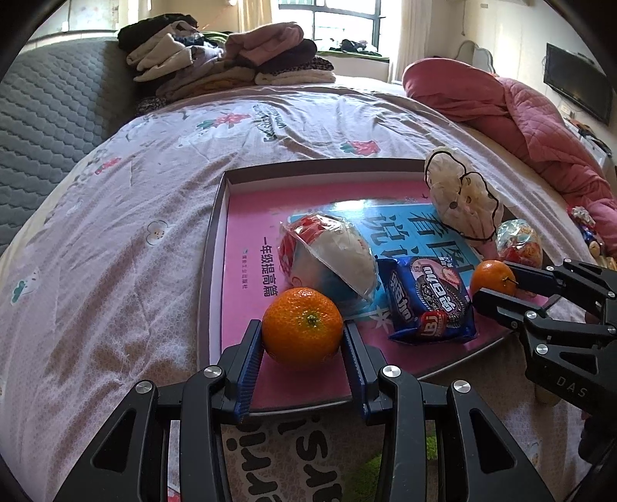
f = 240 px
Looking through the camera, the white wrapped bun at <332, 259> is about 12.2 centimeters away.
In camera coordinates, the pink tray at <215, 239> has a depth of 17.1 centimeters.
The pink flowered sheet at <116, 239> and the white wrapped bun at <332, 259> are 22.6 centimeters apart.
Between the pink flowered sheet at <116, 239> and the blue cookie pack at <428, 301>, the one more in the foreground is the blue cookie pack.
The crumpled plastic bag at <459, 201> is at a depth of 19.2 centimeters.
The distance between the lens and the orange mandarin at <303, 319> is 10.3 centimeters.
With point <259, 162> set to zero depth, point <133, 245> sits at -10.8 centimeters.
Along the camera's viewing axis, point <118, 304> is 14.7 centimeters out.
